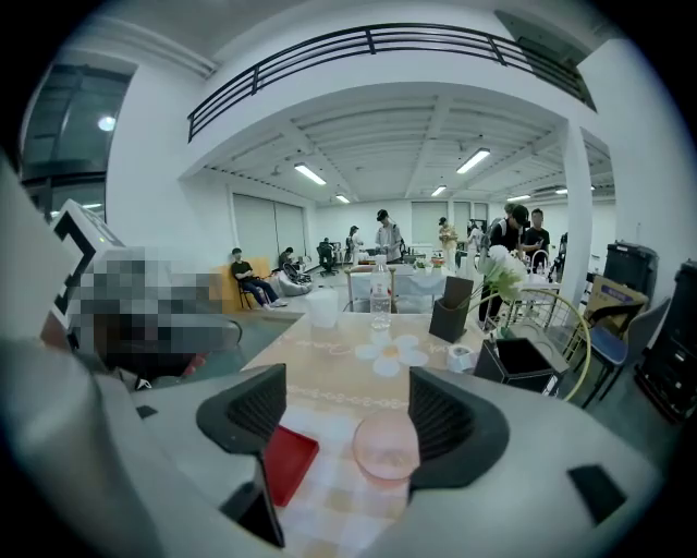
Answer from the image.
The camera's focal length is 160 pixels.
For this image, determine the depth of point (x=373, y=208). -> 489.5 cm.
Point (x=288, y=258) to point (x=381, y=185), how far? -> 349.5 cm.
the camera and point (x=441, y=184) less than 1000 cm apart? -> Yes.
